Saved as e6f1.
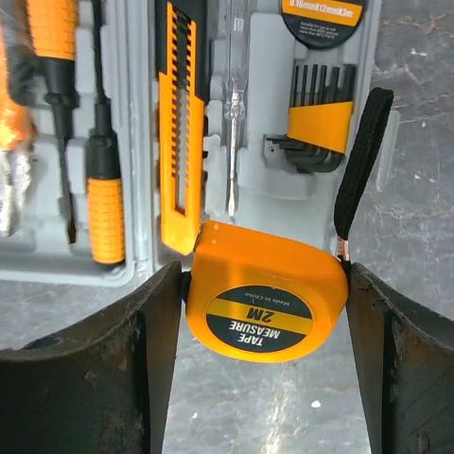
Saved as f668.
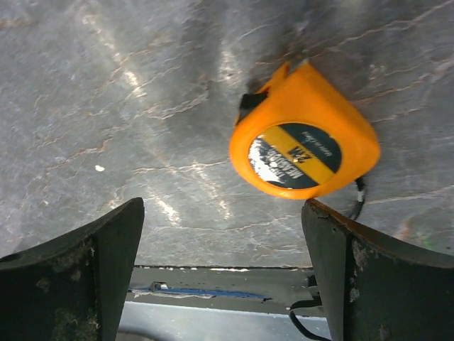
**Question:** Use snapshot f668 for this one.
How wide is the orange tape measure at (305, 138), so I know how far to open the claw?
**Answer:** 6.1 centimetres.

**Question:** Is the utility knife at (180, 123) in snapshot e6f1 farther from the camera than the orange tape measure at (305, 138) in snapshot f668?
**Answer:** Yes.

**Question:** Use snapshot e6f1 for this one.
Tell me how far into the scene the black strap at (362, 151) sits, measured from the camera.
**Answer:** 11.7 centimetres.

